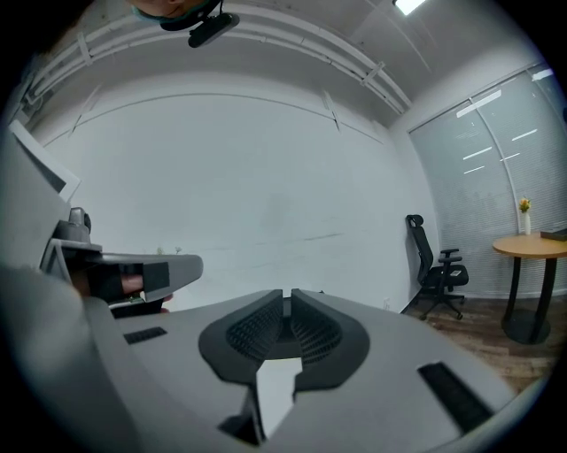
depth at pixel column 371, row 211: 101 cm
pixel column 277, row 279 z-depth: 64 cm
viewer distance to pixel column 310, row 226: 75 cm
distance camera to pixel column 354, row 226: 90 cm
